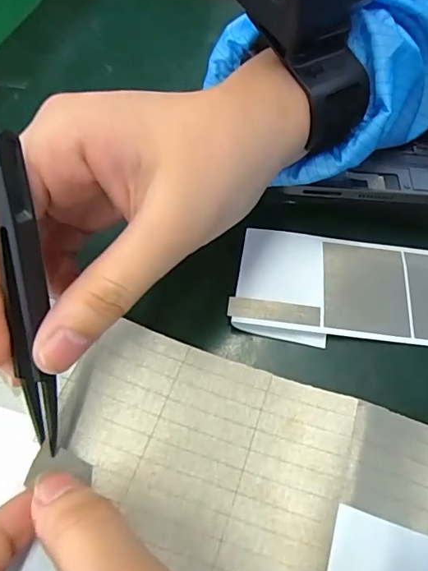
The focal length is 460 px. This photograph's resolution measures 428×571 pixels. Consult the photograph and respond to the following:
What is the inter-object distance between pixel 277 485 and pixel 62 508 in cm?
7.9

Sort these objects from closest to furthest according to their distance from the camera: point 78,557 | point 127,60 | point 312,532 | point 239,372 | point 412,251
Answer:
point 78,557, point 312,532, point 239,372, point 412,251, point 127,60

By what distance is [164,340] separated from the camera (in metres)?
0.224

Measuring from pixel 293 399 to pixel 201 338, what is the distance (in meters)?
0.051

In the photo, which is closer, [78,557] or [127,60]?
[78,557]

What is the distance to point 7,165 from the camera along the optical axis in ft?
0.470

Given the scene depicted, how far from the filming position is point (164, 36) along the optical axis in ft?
1.102

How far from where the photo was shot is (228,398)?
21.5cm

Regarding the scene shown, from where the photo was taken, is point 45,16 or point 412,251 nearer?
point 412,251

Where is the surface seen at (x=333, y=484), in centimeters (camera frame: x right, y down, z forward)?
(4.9, 7.7, 19.3)

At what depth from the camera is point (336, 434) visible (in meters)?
0.201

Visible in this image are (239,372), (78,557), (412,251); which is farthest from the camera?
(412,251)

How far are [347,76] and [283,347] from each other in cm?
13.0

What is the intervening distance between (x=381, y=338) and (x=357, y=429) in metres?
0.047

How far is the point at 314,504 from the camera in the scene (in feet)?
0.627

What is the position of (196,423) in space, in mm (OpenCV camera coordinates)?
(-5, 56, 211)

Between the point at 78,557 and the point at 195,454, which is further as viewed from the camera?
the point at 195,454

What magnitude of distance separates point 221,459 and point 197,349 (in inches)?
1.85

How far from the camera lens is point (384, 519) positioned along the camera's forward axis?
18.7 cm

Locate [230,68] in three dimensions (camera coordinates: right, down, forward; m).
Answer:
(0.008, -0.107, 0.211)

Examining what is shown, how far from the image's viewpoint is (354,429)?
7.84 inches

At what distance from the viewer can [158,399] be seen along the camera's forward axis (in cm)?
21.4

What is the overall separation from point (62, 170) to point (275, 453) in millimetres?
139
